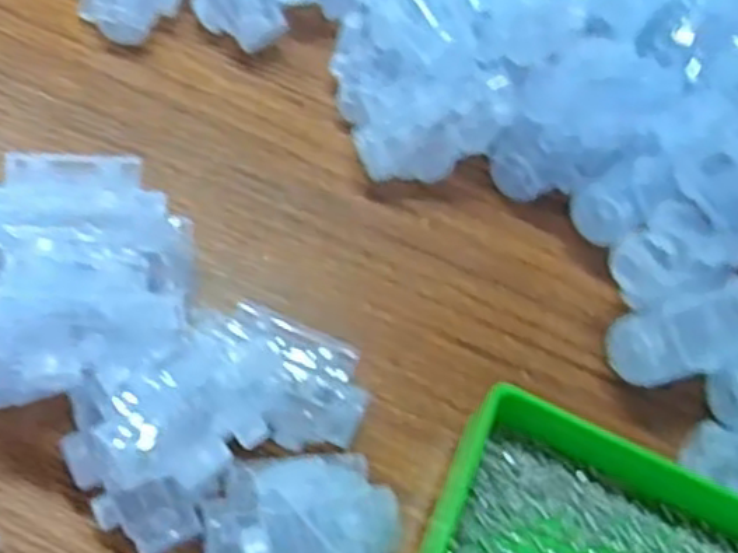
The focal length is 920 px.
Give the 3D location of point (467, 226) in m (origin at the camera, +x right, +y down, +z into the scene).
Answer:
(0.042, -0.023, 0.430)

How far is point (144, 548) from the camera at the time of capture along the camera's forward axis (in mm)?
316

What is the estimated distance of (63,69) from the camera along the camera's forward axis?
0.421m

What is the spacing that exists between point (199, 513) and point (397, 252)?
0.496ft

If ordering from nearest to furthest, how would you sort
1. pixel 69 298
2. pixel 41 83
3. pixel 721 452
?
pixel 69 298, pixel 721 452, pixel 41 83

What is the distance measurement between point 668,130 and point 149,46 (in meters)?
0.234

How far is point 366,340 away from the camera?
1.305 ft

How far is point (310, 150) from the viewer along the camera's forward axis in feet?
1.409

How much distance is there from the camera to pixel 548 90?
401mm

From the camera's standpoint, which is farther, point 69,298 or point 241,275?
point 241,275

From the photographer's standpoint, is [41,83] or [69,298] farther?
[41,83]

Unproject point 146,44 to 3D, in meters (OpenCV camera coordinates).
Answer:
(-0.108, -0.113, 0.436)

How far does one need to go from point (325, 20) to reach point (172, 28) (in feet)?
0.251

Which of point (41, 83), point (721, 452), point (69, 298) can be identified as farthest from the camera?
point (41, 83)

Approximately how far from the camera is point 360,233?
0.415 metres

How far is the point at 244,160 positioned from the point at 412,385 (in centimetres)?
12.7

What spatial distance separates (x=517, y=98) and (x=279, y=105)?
108 millimetres

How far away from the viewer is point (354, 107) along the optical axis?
0.426 meters

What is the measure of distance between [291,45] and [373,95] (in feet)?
0.196

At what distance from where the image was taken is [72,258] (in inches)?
12.88

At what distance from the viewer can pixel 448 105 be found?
0.403 m

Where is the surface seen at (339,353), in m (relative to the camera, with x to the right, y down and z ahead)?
(-0.012, 0.030, 0.356)
